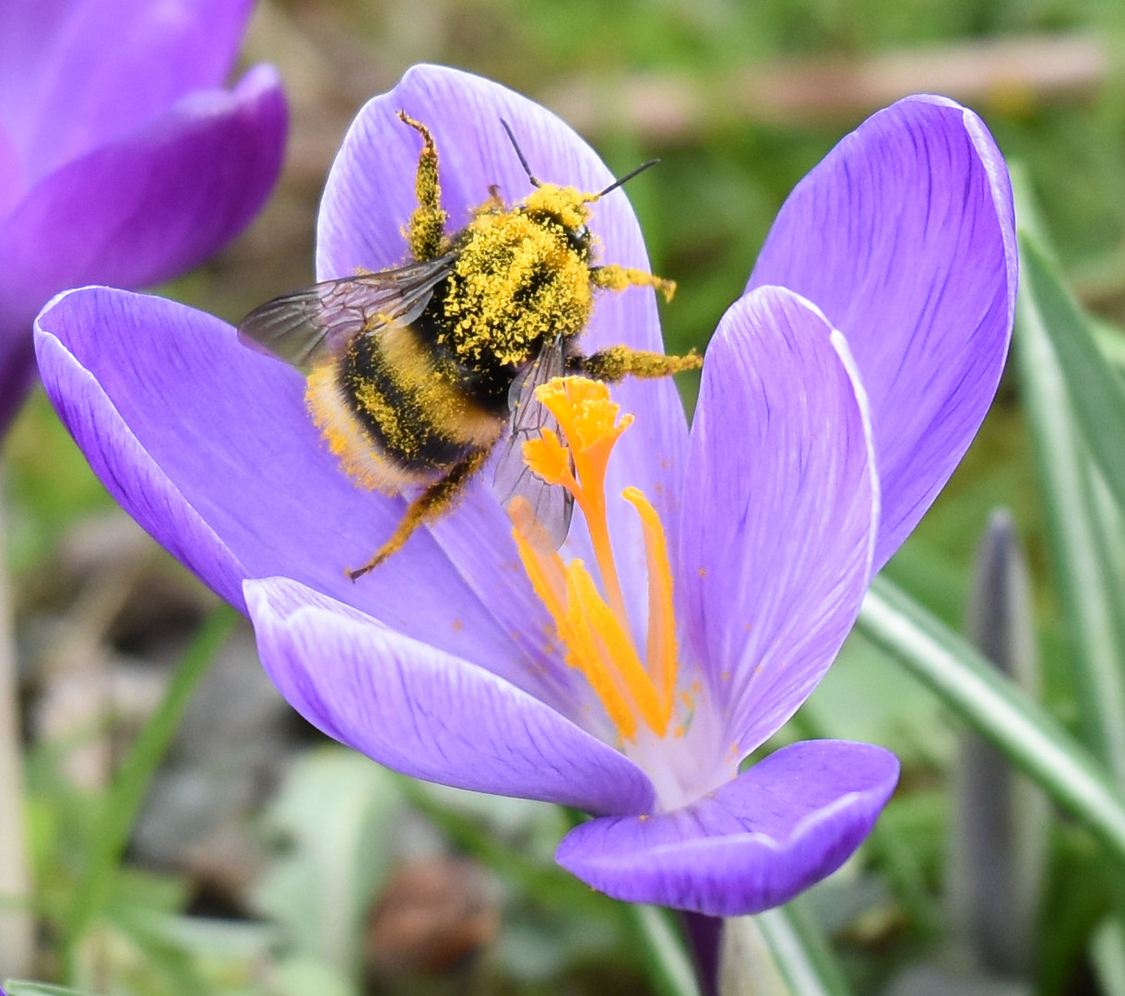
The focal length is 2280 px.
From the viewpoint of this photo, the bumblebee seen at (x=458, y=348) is 4.4 inches away.
